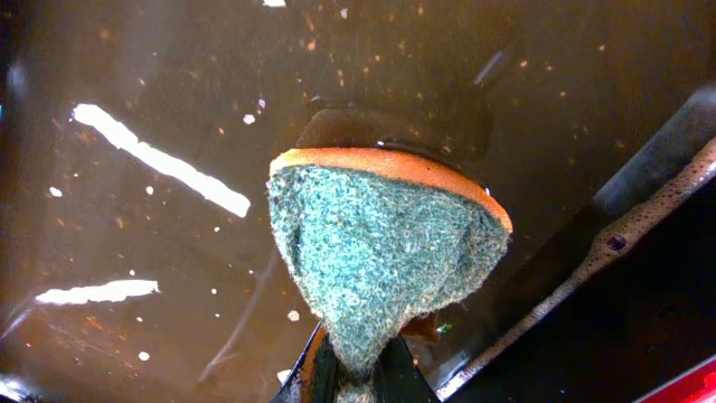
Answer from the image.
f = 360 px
the black pan at (145, 101) offset from gripper (L/R) (mm)	left: 59
range to the scrubbing sponge at (380, 242) from gripper tips (mm)	39
tool tip to the black pan at (145, 101) along axis (mm)	32
